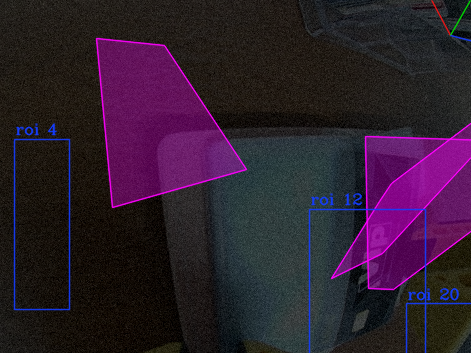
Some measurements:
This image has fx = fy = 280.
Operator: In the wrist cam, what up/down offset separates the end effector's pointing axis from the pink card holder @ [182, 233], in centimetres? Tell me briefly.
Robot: 4.3 cm up in the wrist view.
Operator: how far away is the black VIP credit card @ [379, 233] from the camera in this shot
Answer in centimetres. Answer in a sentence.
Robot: The depth is 9.5 cm.
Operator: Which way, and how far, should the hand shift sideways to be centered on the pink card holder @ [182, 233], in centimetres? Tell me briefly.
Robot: Around 1.2 cm to the left.
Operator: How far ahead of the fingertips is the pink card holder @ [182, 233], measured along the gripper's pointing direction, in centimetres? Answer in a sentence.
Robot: That'd be 0.8 cm.
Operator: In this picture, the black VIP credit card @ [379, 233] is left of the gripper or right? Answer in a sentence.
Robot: I'd say right.
